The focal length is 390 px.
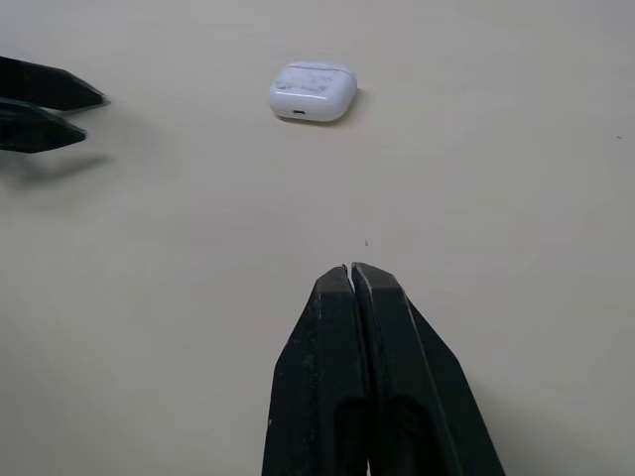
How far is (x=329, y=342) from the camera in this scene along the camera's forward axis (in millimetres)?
66

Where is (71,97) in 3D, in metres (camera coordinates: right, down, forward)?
(-0.178, -0.102, 0.274)

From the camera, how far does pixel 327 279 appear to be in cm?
8.3

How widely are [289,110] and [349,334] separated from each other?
0.19 metres

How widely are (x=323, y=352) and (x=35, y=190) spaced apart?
9.99 inches

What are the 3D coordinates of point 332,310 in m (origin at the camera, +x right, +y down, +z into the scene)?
(0.003, 0.013, 0.072)

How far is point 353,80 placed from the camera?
0.768 feet

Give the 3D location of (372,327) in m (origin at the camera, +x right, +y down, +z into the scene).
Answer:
(0.010, 0.016, 0.069)

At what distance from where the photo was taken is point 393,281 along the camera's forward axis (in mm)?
81

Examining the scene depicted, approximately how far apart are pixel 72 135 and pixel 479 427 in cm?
25.8

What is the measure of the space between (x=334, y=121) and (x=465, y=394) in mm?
198

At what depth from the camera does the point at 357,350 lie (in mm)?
64

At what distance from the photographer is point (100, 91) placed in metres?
0.30

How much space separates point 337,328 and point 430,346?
0.02 metres

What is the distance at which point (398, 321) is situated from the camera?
2.73 inches

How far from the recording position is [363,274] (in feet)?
0.28

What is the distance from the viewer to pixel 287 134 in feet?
0.76
